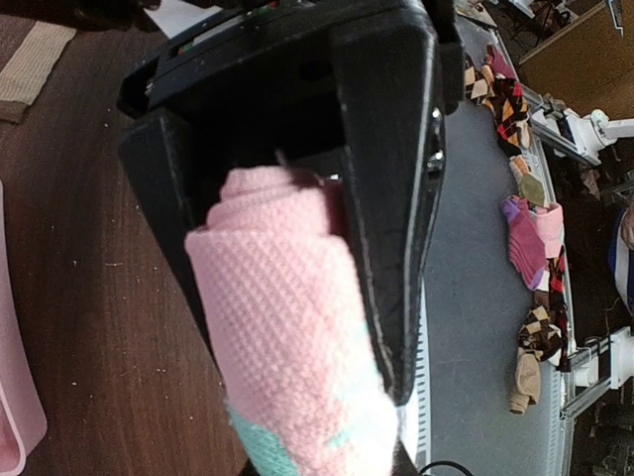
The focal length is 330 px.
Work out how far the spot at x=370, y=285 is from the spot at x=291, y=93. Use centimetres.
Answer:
Around 4.8 cm, point to point.
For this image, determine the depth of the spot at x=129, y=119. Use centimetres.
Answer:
Roughly 32.2 cm from the viewpoint.
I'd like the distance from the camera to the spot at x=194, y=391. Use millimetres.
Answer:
About 299 mm from the camera.
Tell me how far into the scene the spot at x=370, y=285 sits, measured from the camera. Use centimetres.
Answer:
That's 6.1 cm.
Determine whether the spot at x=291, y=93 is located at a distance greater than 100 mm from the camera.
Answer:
No
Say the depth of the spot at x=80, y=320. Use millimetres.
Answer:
I'd estimate 266 mm.
